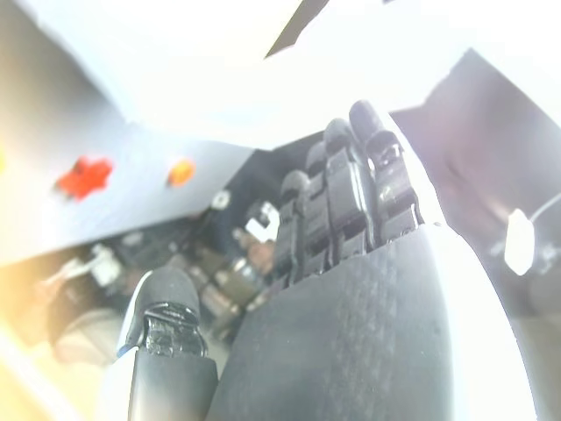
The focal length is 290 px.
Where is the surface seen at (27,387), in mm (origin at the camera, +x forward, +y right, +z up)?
(455, -446, -267)

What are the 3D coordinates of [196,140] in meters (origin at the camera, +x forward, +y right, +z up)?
(0.518, -0.185, 0.149)

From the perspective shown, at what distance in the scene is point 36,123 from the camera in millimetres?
264

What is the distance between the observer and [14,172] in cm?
28.3

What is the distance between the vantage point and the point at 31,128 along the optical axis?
10.39 inches

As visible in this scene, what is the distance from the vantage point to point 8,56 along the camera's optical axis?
207 millimetres

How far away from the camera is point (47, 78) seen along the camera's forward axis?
242 millimetres

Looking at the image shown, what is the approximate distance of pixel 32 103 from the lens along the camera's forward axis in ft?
0.81

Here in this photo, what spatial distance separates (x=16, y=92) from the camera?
0.23 m

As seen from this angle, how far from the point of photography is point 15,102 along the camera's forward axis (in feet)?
0.77

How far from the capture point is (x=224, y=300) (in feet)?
7.85
